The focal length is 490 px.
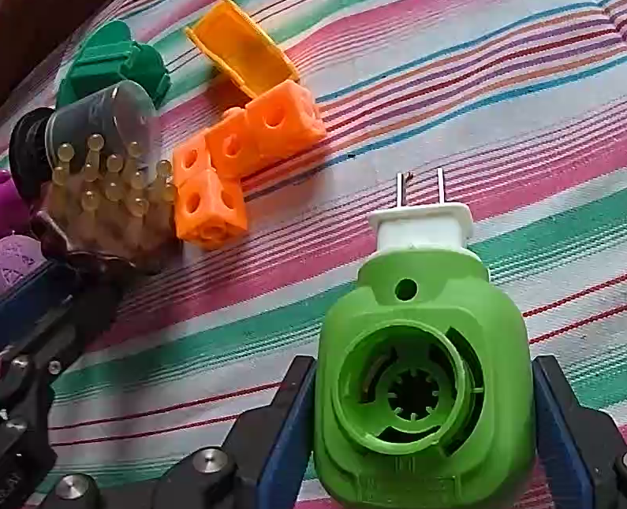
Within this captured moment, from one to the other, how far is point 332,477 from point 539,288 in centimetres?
7.4

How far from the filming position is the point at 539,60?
143 mm

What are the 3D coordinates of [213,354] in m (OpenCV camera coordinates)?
(-0.036, 0.035, 0.167)

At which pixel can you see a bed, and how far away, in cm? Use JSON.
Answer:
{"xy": [584, 20], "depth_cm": 14.0}

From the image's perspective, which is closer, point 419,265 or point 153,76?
point 419,265

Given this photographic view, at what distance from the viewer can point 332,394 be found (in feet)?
0.313

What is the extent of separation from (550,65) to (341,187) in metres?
0.084

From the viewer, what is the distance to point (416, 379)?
98 millimetres

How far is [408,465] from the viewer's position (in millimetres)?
88

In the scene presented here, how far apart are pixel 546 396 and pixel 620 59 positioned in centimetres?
11.7

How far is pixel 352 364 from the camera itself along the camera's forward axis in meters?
0.098

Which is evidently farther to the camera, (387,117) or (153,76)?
(153,76)

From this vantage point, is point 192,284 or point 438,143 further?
point 192,284

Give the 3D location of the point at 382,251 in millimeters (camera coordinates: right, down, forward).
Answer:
(16, -1, 114)

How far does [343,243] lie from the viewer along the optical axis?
15.7 centimetres

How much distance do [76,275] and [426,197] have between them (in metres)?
0.130

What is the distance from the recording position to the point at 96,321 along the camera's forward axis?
0.169 meters

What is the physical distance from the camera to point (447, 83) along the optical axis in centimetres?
15.8
